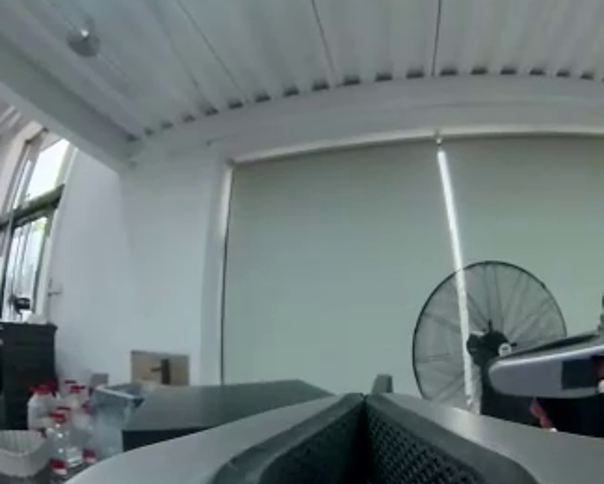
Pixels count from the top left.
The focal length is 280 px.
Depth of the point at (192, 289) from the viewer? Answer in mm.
2087
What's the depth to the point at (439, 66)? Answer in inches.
68.5
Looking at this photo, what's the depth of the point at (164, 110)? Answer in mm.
2310
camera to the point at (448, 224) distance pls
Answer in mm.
1833
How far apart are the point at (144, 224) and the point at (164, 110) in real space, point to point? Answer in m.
1.002
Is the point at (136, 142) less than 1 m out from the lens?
nope
